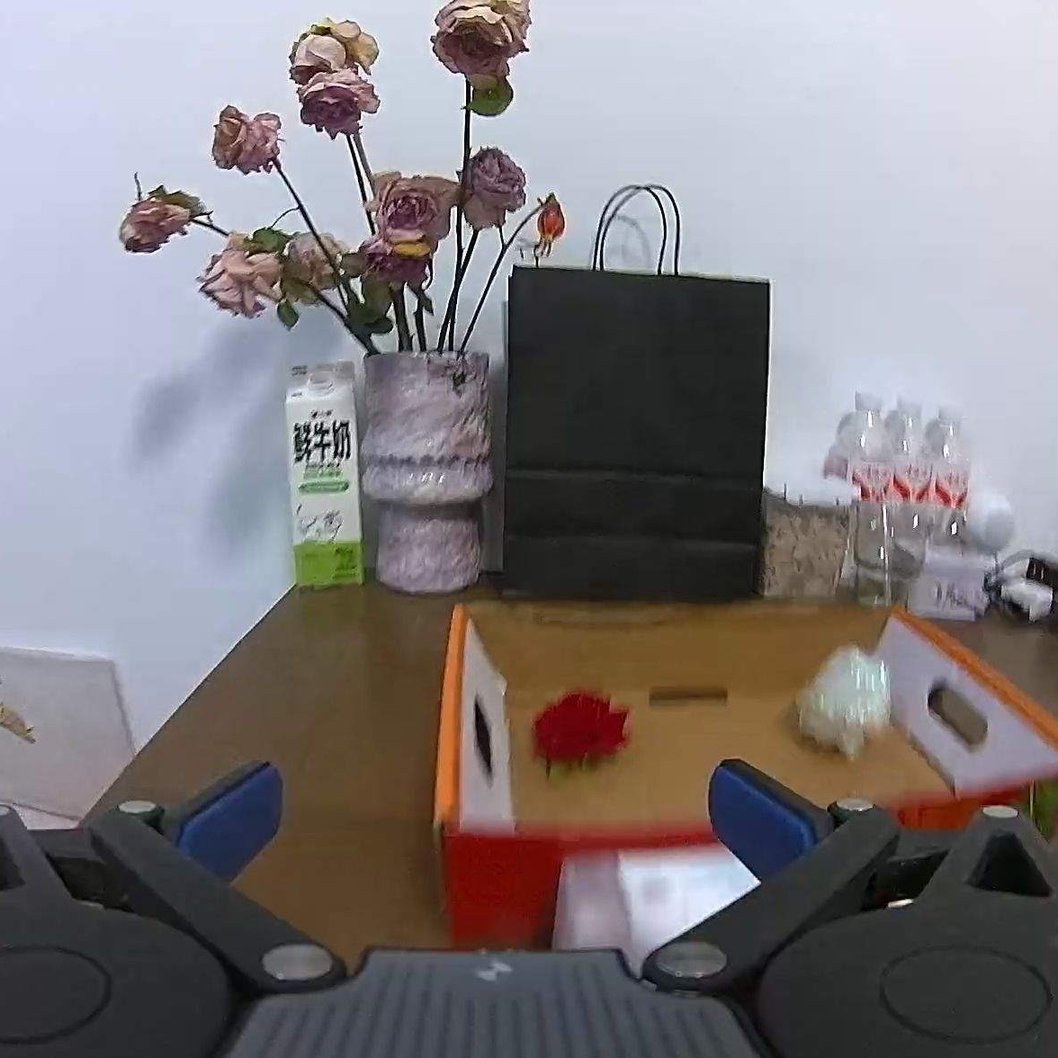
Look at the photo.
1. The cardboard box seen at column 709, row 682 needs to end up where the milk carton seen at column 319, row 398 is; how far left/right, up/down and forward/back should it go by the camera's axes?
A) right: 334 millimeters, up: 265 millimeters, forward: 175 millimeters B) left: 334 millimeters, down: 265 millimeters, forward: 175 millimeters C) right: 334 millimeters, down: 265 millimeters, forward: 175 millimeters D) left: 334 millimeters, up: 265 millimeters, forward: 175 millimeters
D
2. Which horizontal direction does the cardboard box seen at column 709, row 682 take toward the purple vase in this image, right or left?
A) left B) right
A
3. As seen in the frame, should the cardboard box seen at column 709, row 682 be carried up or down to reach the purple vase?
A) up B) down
A
